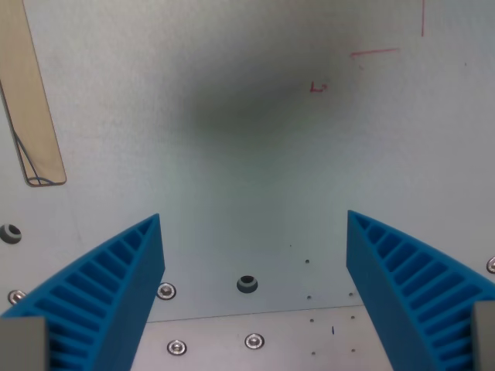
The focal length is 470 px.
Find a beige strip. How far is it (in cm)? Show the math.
Pixel: (21, 81)
Endpoints: (5, 98), (43, 88)
Apparent size = sqrt((43 - 5)**2 + (98 - 88)**2) = 39 px
Physical size ~ 2.3 cm
Depth = focal length * physical size / apparent size = 470 * 2.3 / 39 = 27.7 cm
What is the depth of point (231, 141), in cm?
28.6
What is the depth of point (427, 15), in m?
0.258
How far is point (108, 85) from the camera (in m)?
0.270
